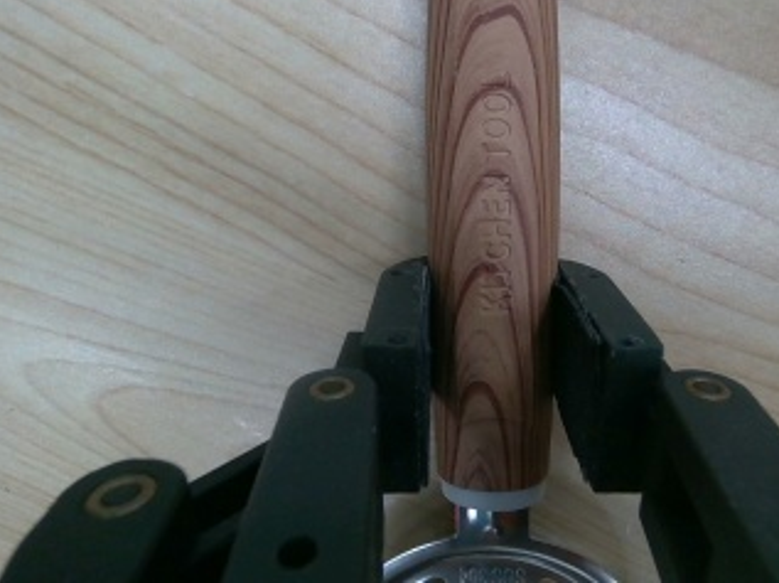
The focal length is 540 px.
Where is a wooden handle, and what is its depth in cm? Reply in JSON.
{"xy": [492, 146], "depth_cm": 8.0}
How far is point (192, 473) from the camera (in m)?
0.11
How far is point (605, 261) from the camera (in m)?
0.11
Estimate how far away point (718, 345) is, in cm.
11.2
